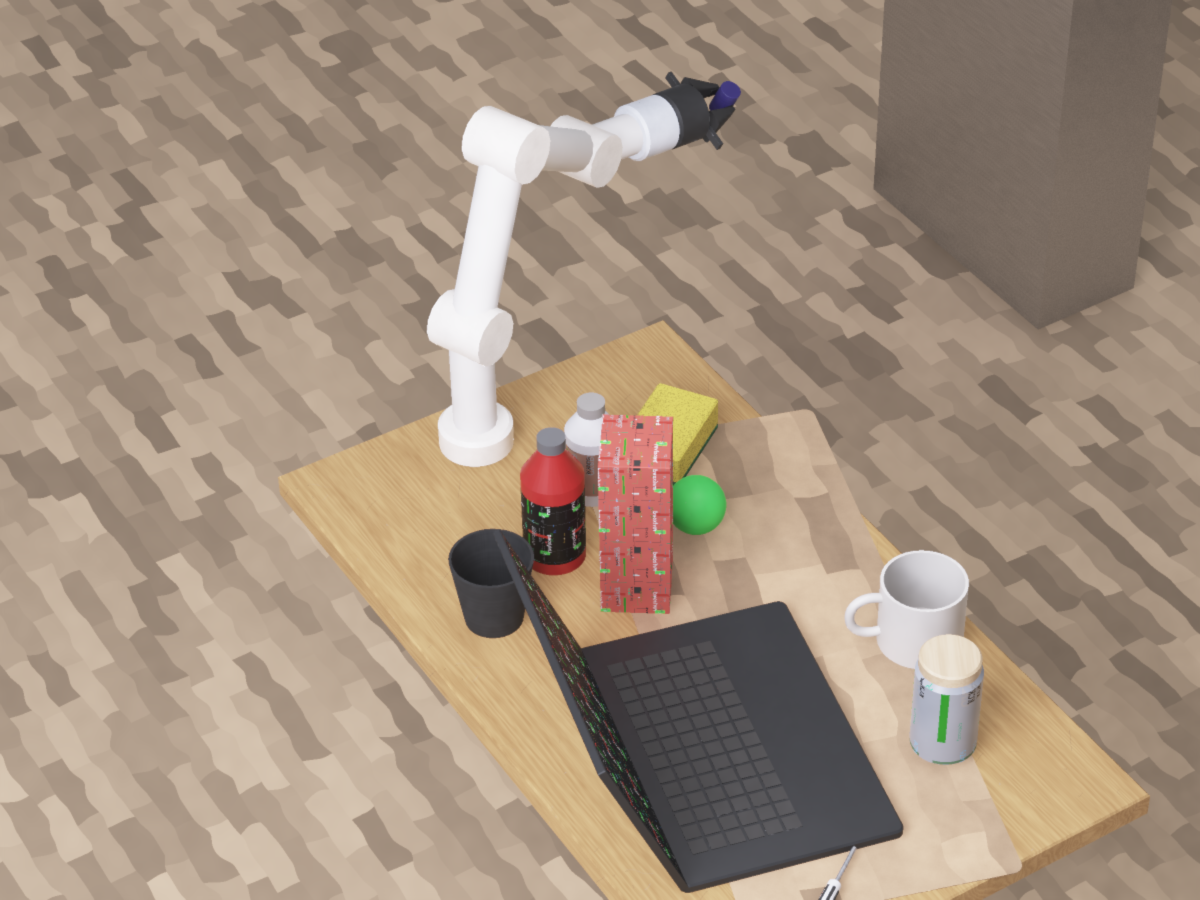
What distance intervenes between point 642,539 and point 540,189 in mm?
1912

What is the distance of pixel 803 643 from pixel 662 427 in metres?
0.265

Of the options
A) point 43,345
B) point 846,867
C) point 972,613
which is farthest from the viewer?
point 43,345

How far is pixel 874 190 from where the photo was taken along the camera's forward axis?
484.7 cm

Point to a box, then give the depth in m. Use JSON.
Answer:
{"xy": [636, 513], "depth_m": 3.002}

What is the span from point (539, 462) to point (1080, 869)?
1.102 metres

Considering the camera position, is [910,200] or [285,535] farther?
[910,200]

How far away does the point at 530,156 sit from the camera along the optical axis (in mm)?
3088

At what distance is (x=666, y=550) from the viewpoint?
3.033 meters

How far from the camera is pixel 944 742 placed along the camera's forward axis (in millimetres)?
2903

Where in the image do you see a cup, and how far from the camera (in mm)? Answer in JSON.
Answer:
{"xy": [488, 582], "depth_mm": 3103}

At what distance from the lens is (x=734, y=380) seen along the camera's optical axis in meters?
4.496

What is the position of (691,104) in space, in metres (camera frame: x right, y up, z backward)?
(0.104, 0.394, -3.410)

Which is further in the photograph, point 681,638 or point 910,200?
point 910,200

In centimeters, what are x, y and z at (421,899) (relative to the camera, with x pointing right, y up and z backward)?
(-22.4, -56.3, -375.1)

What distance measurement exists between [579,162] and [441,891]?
3.303 ft

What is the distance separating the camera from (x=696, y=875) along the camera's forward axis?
9.236 feet

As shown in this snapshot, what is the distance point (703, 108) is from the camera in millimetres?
3417

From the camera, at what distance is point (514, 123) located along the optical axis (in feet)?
10.108
